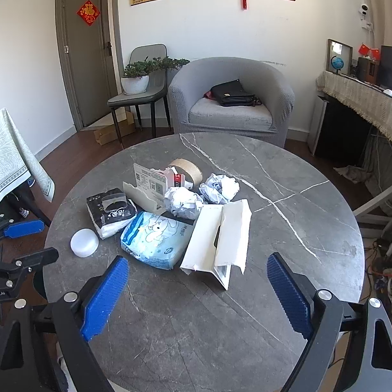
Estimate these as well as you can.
Query: Farther one, the torn white carton at (217, 241) or the grey armchair at (231, 97)?
Result: The grey armchair
Query: Farther one, the tabletop at (310, 216) or the surface at (195, 34)?
Result: The surface at (195, 34)
Query: Farther one, the surface at (175, 345) or the surface at (49, 82)?
Result: The surface at (49, 82)
Query: Farther one, the surface at (185, 99) or the surface at (140, 223)?
Result: The surface at (185, 99)
Query: Farther one, the surface at (300, 307) or the surface at (235, 104)?
Result: The surface at (235, 104)
Query: How far is the surface at (185, 99) from the surface at (49, 82)? Round it.
Result: 176 cm
